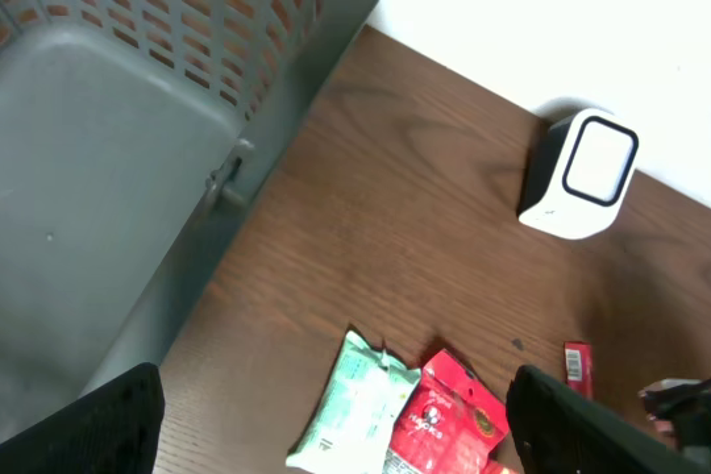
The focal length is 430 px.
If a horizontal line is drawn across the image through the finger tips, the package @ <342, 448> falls below it.
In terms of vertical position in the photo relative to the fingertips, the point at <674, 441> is further down.
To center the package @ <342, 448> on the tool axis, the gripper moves 0.010 meters to the right and 0.264 meters down.
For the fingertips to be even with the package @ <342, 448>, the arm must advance 0.188 meters.
